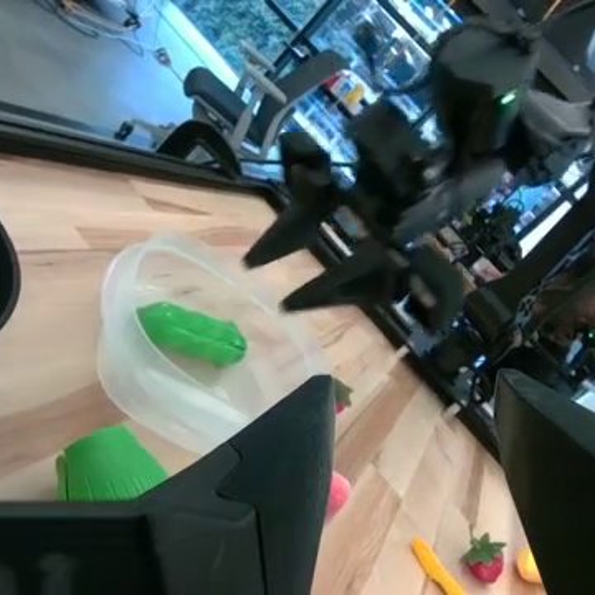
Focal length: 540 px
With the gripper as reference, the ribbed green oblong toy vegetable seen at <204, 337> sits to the left.
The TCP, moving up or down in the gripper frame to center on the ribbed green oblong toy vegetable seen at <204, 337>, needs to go 9 cm down.
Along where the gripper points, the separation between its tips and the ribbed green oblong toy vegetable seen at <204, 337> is 24 cm.
